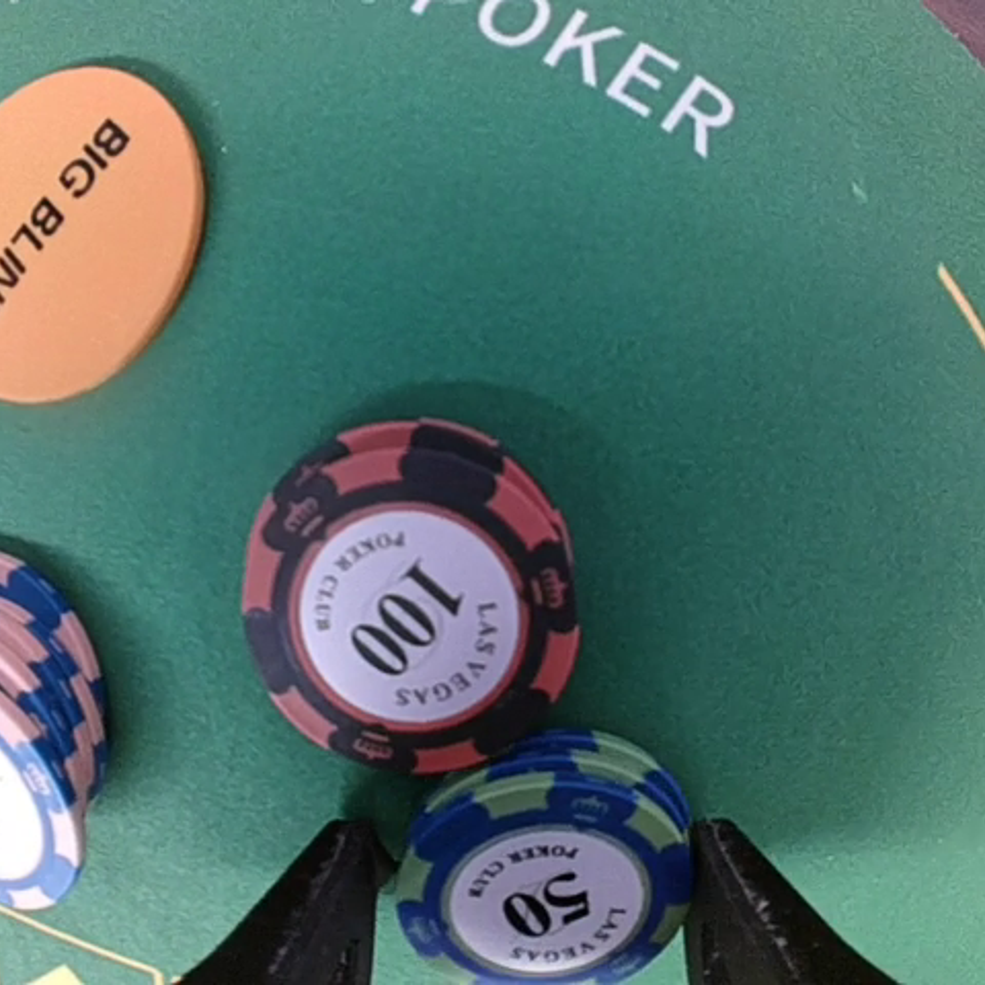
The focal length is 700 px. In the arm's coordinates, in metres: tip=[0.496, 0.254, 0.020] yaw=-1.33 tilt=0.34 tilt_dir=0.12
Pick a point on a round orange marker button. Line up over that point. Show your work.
Round orange marker button: at (64, 230)
Going straight down, the gripper lands at: (530, 860)
Offset right in the picture ≈ -0.063 m
Offset up in the picture ≈ 0.093 m
Picture right, in the arm's axes = (cos(yaw), sin(yaw)) = (cos(-1.33), sin(-1.33)) = (0.238, -0.971)
Picture up, in the arm's axes = (-sin(yaw), cos(yaw)) = (0.971, 0.238)
Move = offset right · picture right + offset up · picture up = -0.063 · (0.238, -0.971) + 0.093 · (0.971, 0.238) = (0.075, 0.083) m
New position = tip + move = (0.496, 0.254) + (0.075, 0.083) = (0.571, 0.337) m
Distance to move = √(0.075² + 0.083²) = 0.112 m
Lined up to begin with (within 0.02 m)? 0.112 ≥ 0.02, so no
